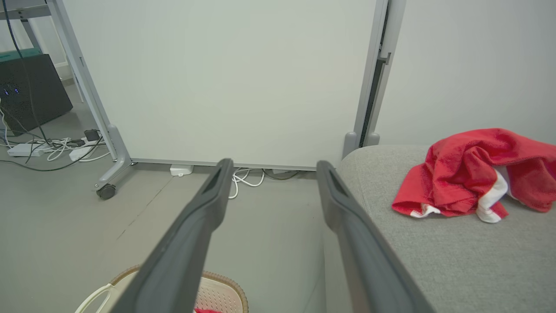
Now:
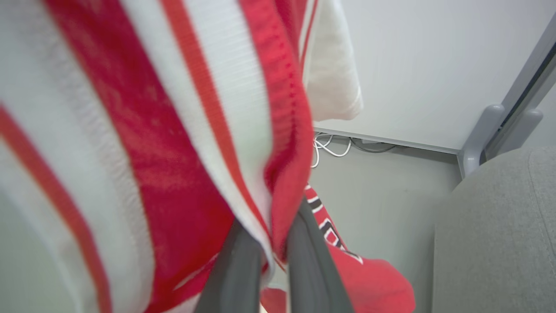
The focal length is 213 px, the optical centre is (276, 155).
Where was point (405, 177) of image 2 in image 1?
[307, 195]
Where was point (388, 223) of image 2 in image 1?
[297, 232]
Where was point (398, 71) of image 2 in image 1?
[284, 113]
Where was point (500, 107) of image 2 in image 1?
[353, 133]
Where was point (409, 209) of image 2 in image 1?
[312, 218]
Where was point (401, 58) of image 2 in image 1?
[284, 105]
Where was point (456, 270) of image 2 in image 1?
[329, 238]
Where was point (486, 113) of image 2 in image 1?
[346, 138]
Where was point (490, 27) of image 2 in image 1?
[332, 82]
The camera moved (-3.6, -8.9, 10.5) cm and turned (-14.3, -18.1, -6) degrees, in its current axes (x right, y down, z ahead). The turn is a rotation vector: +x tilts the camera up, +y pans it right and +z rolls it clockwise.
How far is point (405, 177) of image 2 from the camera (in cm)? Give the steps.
Match in image 1: (307, 195)
Lens distortion: small
Without the rotation = (307, 195) rotated by (14.3, 18.1, 6) degrees = (378, 149)
Shift in y = 149 - 177 = -28 px
Pixels from centre = 149 - 155 = -6 px
Depth = (focal length · move down - pixels from centre · move ahead) / shift = (213 · (-8.9) - (-6) · 10.5) / (-28) = (-1895.7 - (-63)) / (-28) = -1832.7 / (-28) = 65.5 cm
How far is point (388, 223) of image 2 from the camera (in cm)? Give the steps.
Match in image 1: (297, 232)
Lens distortion: small
Without the rotation = (297, 232) rotated by (14.3, 18.1, 6) degrees = (360, 184)
Shift in y = 184 - 223 = -39 px
Pixels from centre = 184 - 155 = 29 px
Depth = (focal length · move down - pixels from centre · move ahead) / shift = (213 · (-8.9) - 29 · 10.5) / (-39) = (-1895.7 - 304.5) / (-39) = -2200.2 / (-39) = 56.4 cm
